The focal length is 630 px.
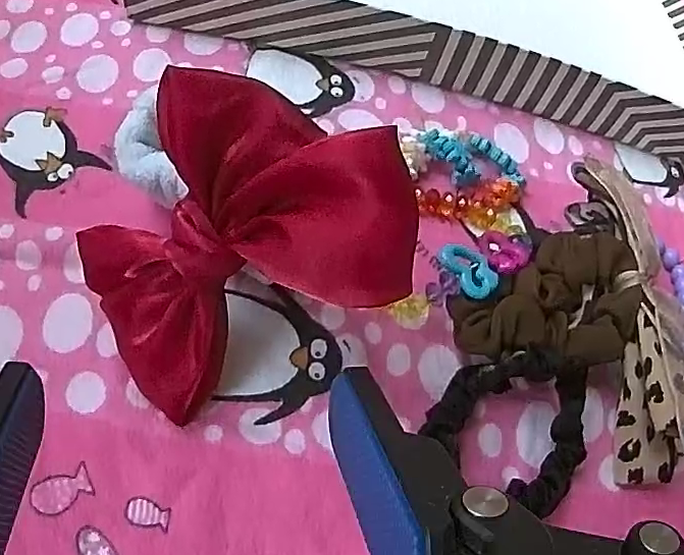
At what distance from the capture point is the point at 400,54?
27.7 cm

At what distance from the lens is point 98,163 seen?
0.230m

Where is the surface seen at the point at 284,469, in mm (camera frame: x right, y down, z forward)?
(-16, 60, 191)

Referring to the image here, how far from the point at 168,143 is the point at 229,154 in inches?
0.66

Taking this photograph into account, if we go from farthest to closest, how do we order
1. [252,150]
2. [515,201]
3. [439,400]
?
[515,201]
[439,400]
[252,150]

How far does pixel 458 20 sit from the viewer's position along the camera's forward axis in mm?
325

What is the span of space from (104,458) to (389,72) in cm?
21.3

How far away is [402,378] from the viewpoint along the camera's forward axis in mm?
215

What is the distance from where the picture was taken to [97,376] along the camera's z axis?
7.48 inches

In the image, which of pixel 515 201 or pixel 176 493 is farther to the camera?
pixel 515 201

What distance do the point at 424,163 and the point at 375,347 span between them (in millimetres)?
84

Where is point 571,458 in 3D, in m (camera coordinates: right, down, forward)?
(0.083, 0.062, 0.204)

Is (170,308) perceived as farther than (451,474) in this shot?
Yes

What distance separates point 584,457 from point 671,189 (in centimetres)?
16.7

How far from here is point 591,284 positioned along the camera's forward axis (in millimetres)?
230

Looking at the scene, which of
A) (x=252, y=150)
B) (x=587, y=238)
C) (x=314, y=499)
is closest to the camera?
(x=252, y=150)

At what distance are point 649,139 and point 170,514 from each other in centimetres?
28.3

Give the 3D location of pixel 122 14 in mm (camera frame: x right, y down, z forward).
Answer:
(-104, -130, 277)

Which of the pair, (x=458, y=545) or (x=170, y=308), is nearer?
(x=458, y=545)

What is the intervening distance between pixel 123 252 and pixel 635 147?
0.267 meters

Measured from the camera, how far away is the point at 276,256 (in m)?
0.167

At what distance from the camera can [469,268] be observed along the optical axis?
0.220m

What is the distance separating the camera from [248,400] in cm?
19.9
